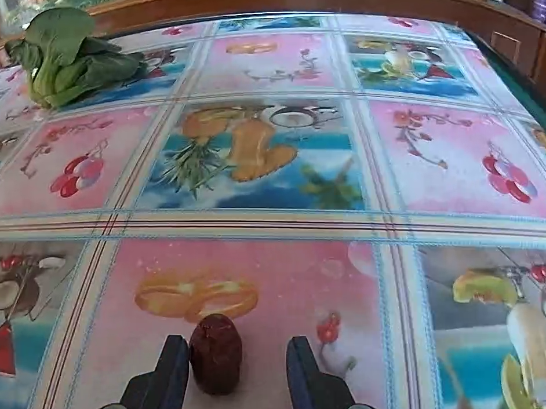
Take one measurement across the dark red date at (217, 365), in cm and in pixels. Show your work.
Physical size ≈ 3.0 cm
Endpoints: (214, 313), (219, 395)
Size in pixels = sqrt((219 - 214)^2 + (395 - 313)^2) = 82 px
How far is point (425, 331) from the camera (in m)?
0.128
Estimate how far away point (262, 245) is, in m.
0.165
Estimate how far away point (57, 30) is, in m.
0.263
